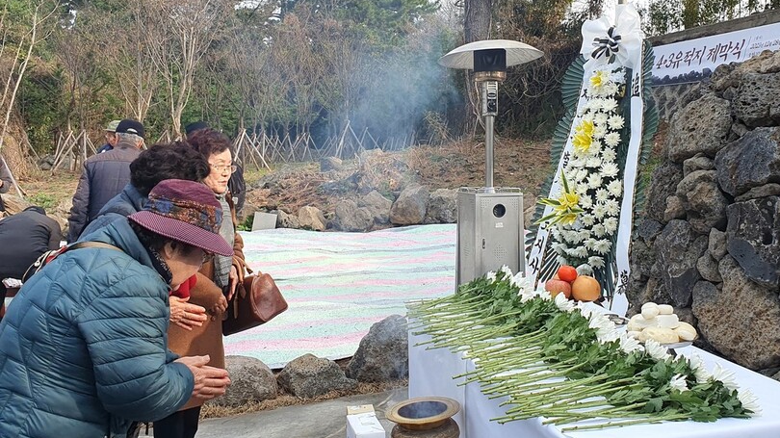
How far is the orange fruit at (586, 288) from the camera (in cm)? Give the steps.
Edges: (571, 288), (601, 288)
True span ≈ 13.6 cm
Span in pixels = 601 − 571 = 30 px
Focal length ≈ 700 px
Depth = focal length × true span / span in pixels = 700 × 13.6 / 30 = 317.3 cm
